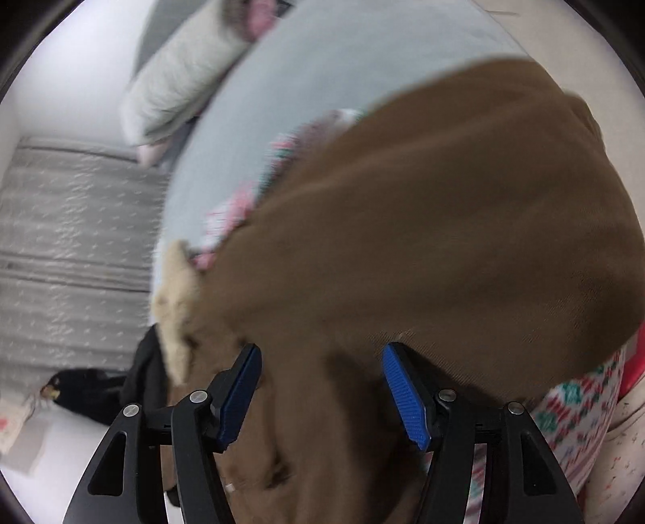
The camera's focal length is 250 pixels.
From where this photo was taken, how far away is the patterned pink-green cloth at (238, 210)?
The photo places the patterned pink-green cloth at (238, 210) at a depth of 264 millimetres.
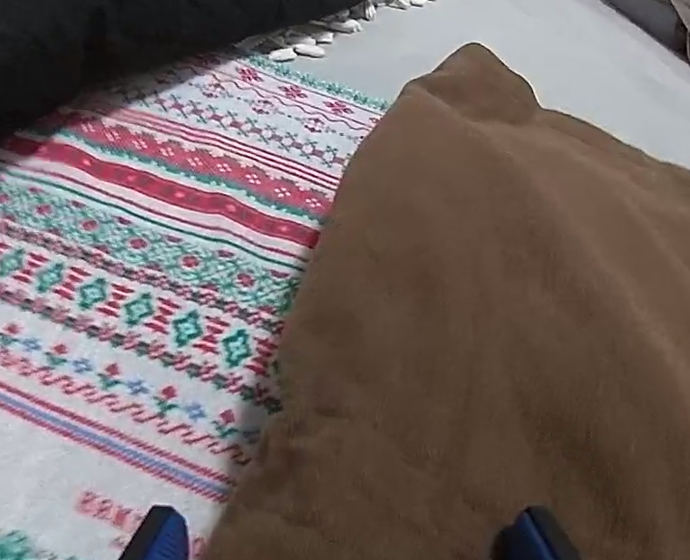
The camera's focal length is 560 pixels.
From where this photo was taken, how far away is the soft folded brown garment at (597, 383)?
The photo places the soft folded brown garment at (597, 383) at a depth of 138 millimetres.
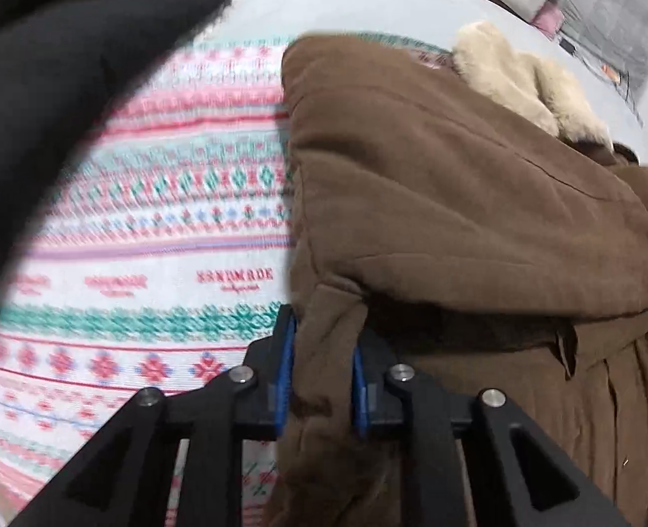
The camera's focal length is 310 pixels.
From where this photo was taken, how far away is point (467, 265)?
The photo places point (467, 265) at a depth of 117 millimetres.
